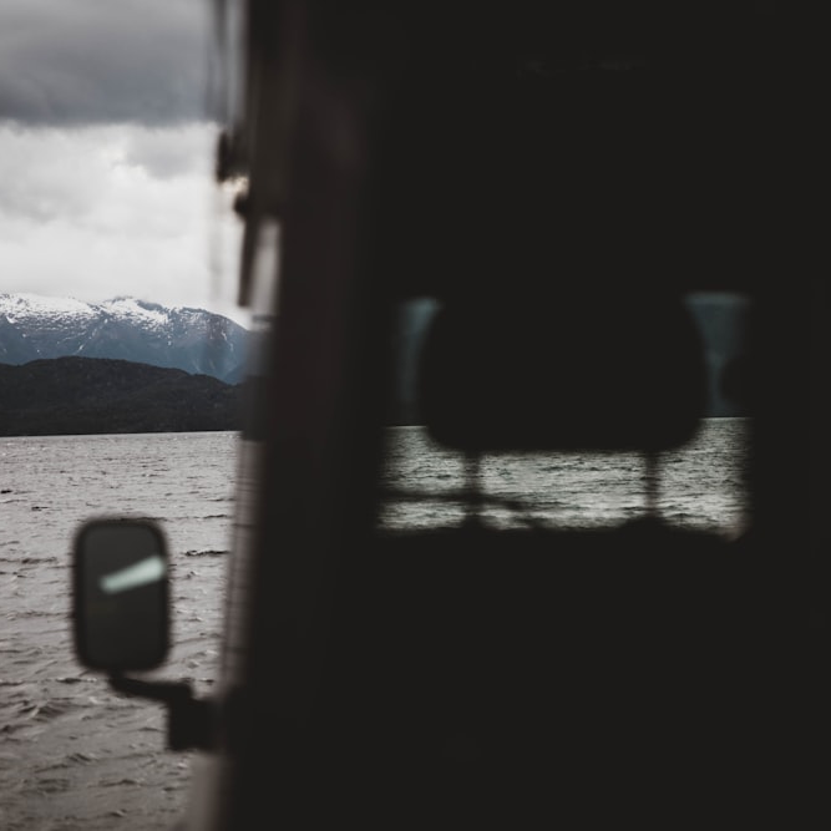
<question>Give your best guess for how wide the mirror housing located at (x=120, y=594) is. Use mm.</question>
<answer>170 mm</answer>
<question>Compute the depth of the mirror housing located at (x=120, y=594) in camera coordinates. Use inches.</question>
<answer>59.8 in</answer>
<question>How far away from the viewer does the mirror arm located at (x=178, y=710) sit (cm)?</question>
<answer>156.1 cm</answer>
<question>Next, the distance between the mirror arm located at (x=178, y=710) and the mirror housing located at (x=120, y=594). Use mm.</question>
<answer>239 mm</answer>
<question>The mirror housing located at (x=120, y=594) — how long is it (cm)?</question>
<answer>26.6 cm</answer>
